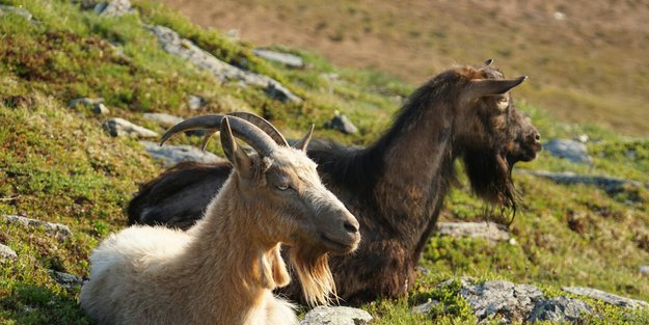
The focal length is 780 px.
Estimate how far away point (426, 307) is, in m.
9.72
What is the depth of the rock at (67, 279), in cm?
869.5
